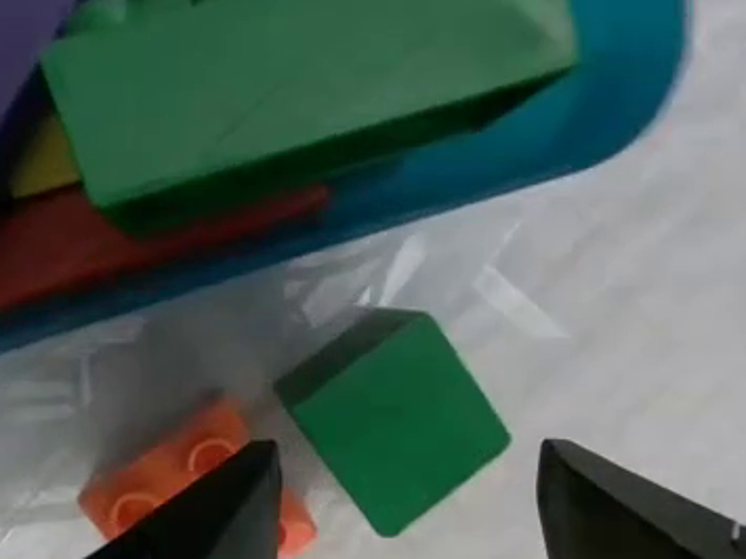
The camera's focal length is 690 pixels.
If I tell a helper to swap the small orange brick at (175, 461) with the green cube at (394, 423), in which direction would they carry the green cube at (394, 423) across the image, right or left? left
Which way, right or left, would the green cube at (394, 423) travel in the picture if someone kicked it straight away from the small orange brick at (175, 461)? right
